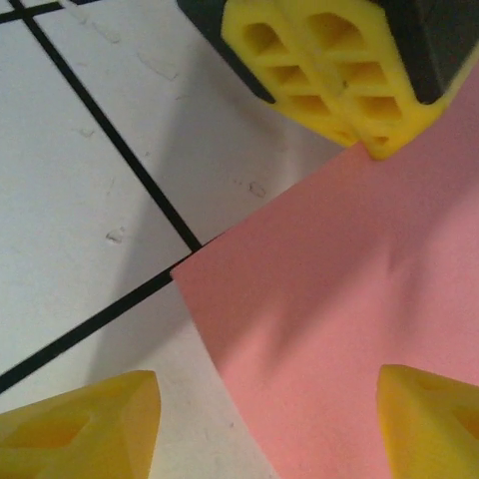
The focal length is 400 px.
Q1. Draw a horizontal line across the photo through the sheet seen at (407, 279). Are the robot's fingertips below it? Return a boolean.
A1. true

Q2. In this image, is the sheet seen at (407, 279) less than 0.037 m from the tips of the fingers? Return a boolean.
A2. false

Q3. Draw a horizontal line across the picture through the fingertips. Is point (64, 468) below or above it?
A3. below

